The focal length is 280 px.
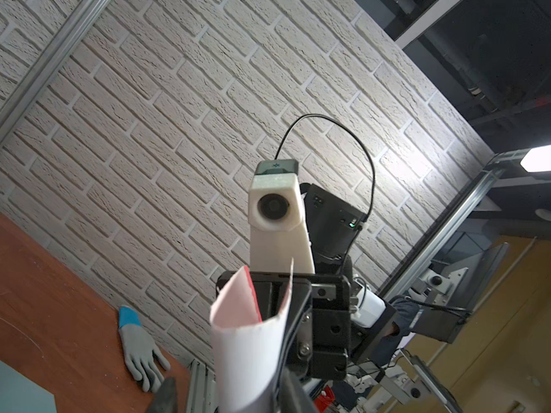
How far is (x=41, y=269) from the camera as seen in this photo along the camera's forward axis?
1.754 ft

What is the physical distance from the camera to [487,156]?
2.894ft

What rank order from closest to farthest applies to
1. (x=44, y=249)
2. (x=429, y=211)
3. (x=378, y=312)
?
(x=378, y=312)
(x=44, y=249)
(x=429, y=211)

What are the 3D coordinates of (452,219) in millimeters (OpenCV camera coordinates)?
(458, 37, 838)

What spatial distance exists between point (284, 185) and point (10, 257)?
2.081 ft

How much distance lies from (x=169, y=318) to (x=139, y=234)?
229mm

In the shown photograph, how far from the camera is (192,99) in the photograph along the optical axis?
71.2cm

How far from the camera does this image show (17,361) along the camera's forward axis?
34.7 centimetres

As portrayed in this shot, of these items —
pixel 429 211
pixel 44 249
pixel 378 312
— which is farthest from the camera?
pixel 429 211

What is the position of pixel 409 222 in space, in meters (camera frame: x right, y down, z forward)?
(0.355, 0.046, 0.843)

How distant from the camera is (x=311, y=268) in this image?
0.718 feet

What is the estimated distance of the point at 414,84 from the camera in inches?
32.38

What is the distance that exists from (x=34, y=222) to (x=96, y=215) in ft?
0.527

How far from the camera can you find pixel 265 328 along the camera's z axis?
8.1 cm

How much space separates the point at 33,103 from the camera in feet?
2.095

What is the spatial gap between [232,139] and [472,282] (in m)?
0.639

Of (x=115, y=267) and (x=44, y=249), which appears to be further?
(x=115, y=267)

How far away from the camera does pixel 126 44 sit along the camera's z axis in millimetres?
681

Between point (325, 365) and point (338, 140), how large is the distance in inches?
25.53

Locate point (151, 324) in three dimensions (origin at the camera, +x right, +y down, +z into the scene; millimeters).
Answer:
(-339, 303, 711)

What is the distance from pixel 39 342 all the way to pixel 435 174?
0.973 m

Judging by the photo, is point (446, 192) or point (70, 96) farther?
point (446, 192)

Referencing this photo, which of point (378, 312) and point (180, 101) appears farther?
point (180, 101)
